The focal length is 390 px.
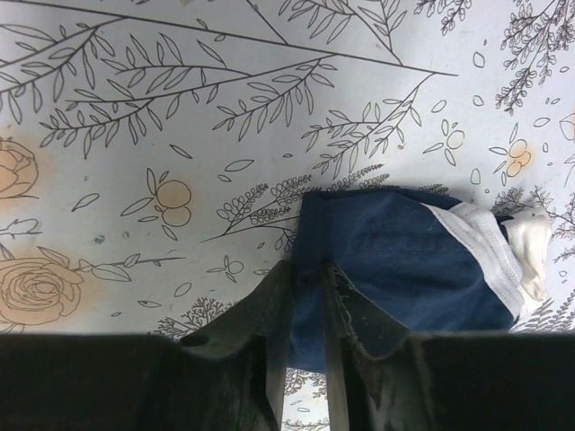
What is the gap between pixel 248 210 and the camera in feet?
0.44

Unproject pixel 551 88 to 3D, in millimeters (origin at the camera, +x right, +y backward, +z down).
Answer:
(108, -152, -52)

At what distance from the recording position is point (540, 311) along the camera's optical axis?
0.24 meters

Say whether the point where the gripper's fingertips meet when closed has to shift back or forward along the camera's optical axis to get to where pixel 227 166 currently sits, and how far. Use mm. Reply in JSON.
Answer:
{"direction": "back", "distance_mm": 26}

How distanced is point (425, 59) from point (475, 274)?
0.09 meters

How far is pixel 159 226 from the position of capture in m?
0.12

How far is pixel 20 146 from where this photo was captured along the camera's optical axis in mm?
101

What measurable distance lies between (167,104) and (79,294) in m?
0.07

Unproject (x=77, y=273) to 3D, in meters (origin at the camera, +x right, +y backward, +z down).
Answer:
(-0.065, -0.123, 0.018)

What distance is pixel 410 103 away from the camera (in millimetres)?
133

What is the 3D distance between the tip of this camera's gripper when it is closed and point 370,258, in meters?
0.03

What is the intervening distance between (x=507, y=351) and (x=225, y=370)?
0.03 m

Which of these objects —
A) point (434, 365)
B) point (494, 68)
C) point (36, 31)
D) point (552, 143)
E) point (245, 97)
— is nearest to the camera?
point (434, 365)

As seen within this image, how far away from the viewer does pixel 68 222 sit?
0.12m

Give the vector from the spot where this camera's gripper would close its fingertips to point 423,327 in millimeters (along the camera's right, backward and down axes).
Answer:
(55, -25, 31)

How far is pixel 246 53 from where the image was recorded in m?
0.11

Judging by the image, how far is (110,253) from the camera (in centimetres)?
12.4

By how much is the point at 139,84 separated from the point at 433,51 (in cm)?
9.2

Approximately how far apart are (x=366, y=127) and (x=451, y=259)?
70mm

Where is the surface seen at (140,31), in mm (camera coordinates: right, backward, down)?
(-36, -98, -45)

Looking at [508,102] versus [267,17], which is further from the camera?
[508,102]

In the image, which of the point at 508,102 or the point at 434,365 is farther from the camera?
the point at 508,102

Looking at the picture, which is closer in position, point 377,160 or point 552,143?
point 377,160

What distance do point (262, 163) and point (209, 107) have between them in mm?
24

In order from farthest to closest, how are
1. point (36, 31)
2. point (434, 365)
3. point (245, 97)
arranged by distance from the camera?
point (245, 97), point (36, 31), point (434, 365)

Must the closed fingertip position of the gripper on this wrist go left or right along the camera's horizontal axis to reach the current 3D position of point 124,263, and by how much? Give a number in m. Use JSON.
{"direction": "left", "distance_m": 0.059}

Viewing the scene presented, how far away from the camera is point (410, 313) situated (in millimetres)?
166
